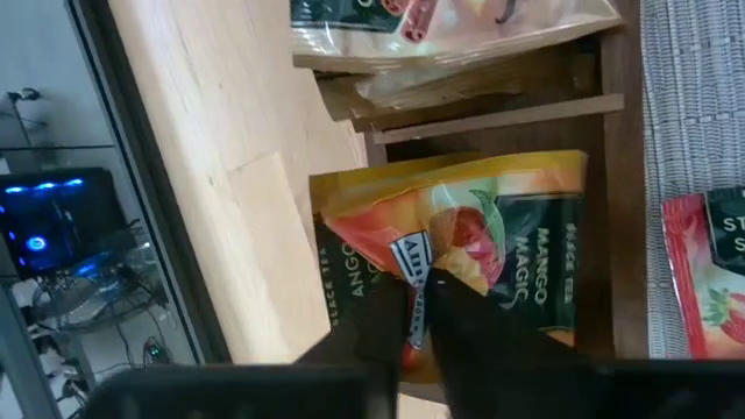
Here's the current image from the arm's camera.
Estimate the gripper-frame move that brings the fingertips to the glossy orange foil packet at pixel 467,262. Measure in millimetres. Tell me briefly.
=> Roughly 15 millimetres right, 8 millimetres up and 6 millimetres back.
